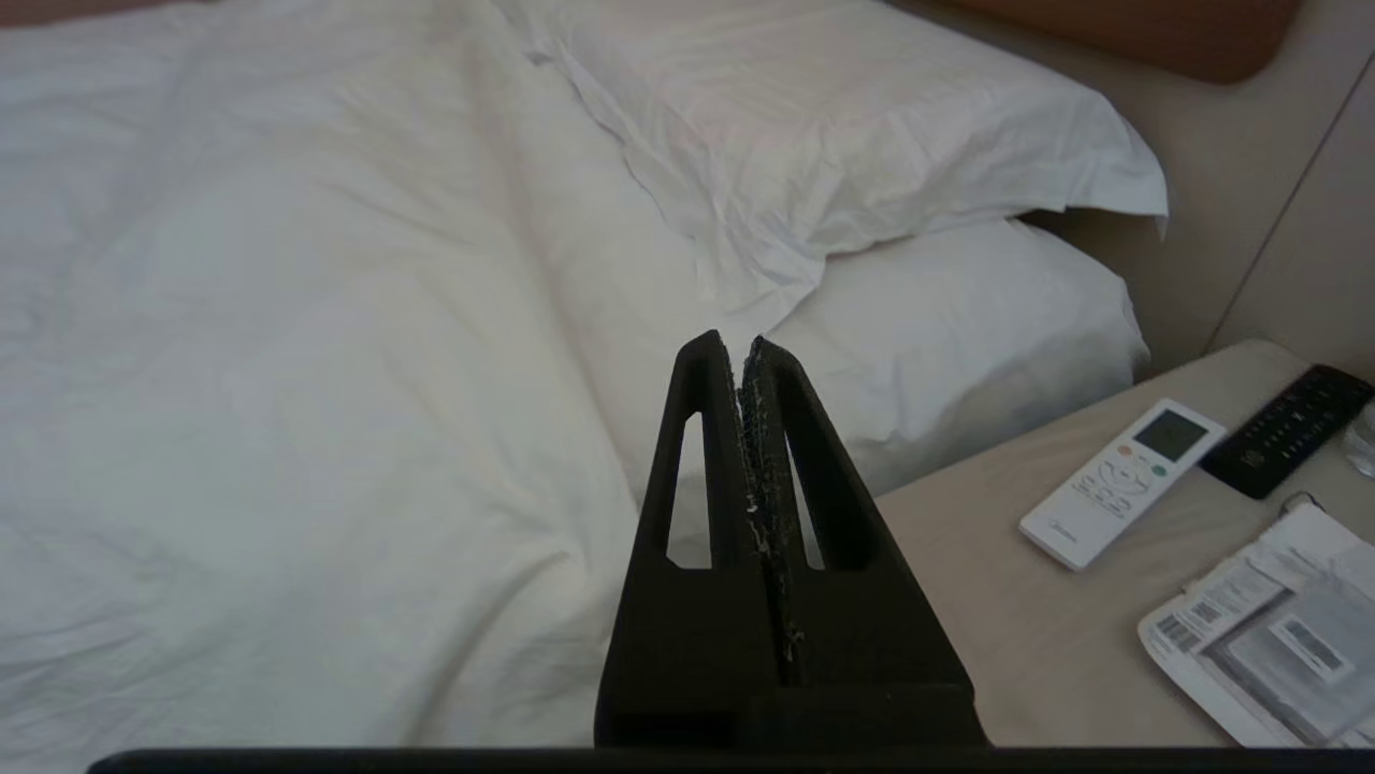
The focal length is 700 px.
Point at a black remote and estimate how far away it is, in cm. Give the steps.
Location: (1285, 428)
Edge pixels: (1266, 404), (1310, 454)
Size in pixels = sqrt((1310 - 1266)**2 + (454 - 404)**2) = 67 px
True size ~ 5.0 cm
Distance = focal length * true size / size in pixels = 700 * 5.0 / 67 = 52.2 cm
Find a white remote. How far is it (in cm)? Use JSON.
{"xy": [1124, 479], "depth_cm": 52.7}
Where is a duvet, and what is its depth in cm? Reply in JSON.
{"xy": [270, 356], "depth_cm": 46.5}
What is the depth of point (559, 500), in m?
0.43
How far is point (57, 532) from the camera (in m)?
0.40
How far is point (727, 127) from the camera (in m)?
0.65
